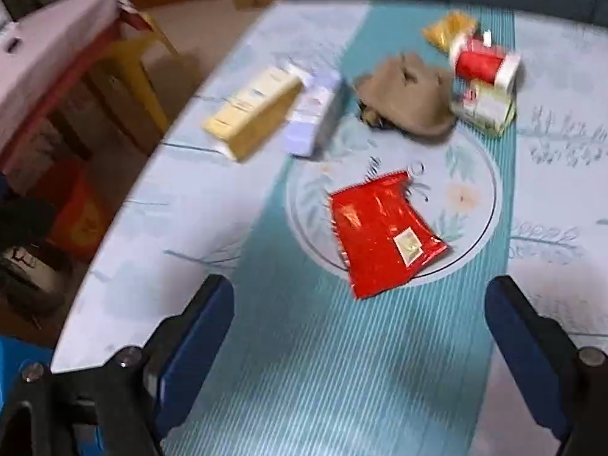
1. Assuming the yellow wrapper at [440, 35] stays put, should the red wrapper at [386, 241] be carried down or up in the picture to reach it?
Up
2. Should the yellow wrapper at [440, 35] be slid right or left to be centred horizontally, assuming the camera doesn't move?
Left
3. If the robot picked up the red wrapper at [386, 241], which way would it have to carry it in the image to reach the red cup, down or up?
Up
4. Seen from the camera, does the yellow wrapper at [440, 35] have to move closer or farther to get over to the red wrapper at [386, 241]?
Closer
5. Please say whether the red wrapper at [386, 241] is too wide for gripper fingers that open to 5 centimetres. Write 1 for yes and 0 for no.
1
6. Identify the direction, left or right, in which the red cup must move to be horizontally centred in the picture.
Left
